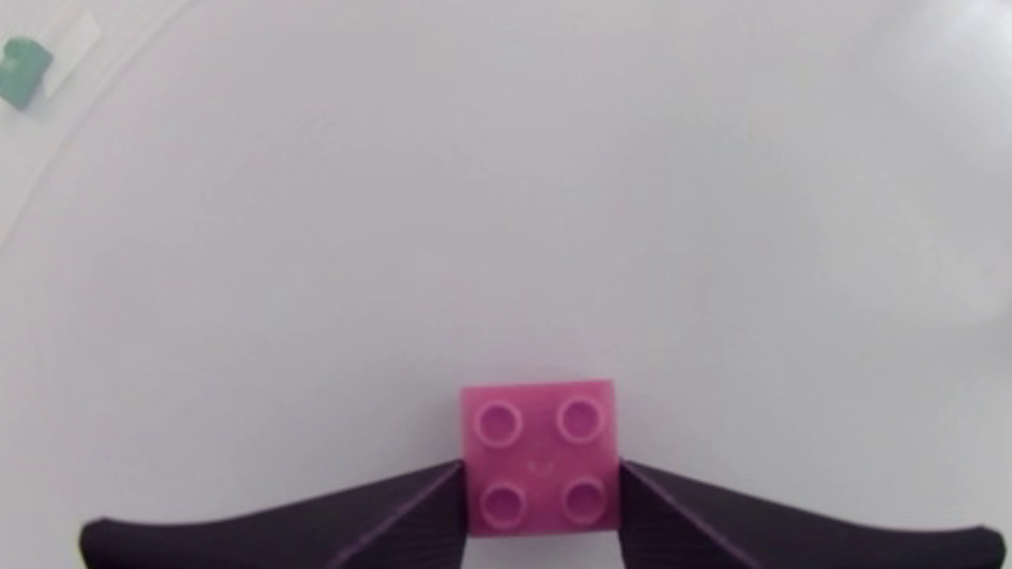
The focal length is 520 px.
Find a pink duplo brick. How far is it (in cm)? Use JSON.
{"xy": [541, 454], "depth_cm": 10.3}
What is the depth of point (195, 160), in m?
0.133
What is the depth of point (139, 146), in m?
0.135
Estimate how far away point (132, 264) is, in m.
0.129
